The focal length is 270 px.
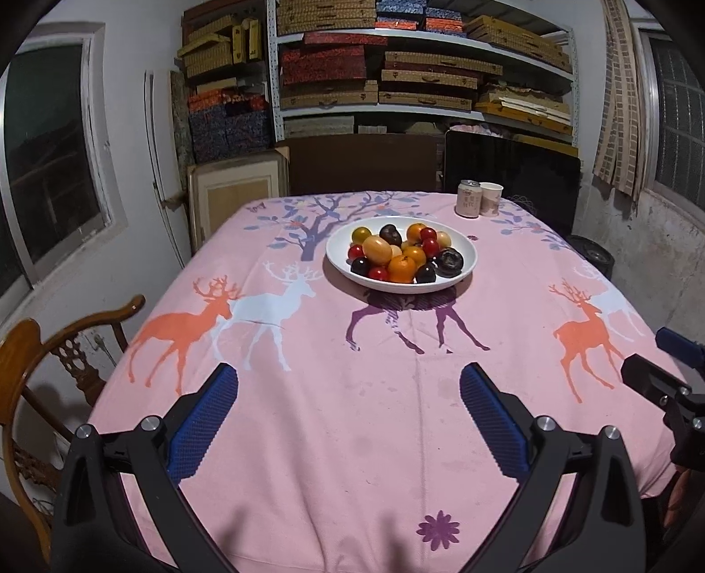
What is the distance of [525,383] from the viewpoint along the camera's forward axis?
0.832 ft

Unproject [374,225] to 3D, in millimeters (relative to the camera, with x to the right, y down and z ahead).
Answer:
(45, -126, 551)

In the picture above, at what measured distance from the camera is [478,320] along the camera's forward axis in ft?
1.136

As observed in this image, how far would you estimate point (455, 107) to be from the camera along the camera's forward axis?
1.219 metres

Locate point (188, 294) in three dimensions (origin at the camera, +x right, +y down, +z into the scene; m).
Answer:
(-0.264, 0.012, 0.386)

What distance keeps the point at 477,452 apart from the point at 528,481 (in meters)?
0.200

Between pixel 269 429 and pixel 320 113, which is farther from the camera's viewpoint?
pixel 320 113

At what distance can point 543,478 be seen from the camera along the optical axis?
0.137ft

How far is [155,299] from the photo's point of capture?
125.9 centimetres

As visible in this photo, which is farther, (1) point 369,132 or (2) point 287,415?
(1) point 369,132

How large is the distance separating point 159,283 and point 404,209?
139.5 centimetres

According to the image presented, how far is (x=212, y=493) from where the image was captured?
16.2 centimetres

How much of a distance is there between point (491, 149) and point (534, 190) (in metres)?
0.394

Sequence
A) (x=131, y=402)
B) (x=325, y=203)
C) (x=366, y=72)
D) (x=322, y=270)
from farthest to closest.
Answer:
1. (x=366, y=72)
2. (x=325, y=203)
3. (x=322, y=270)
4. (x=131, y=402)

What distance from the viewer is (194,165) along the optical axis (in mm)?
1397

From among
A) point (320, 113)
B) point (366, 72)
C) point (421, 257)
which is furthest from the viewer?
point (320, 113)

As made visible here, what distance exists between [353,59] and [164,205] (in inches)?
51.66

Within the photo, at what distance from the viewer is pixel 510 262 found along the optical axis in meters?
0.470

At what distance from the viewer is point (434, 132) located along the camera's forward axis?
1.378 m

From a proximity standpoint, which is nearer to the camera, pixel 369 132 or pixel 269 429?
pixel 269 429

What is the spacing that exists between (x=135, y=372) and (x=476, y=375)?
0.365 meters

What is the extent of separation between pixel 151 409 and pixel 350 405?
0.222 m

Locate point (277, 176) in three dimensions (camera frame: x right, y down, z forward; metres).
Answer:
(-0.415, -0.612, 1.389)
